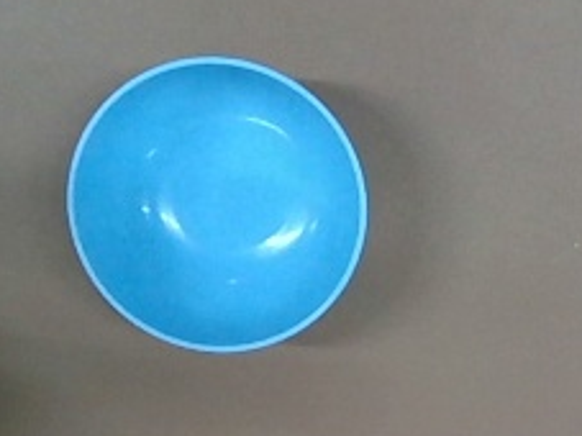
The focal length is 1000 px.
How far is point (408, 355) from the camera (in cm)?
52.3
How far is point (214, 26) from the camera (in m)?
0.488
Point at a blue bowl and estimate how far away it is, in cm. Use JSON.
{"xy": [216, 196], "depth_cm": 49.8}
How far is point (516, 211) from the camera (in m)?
0.508
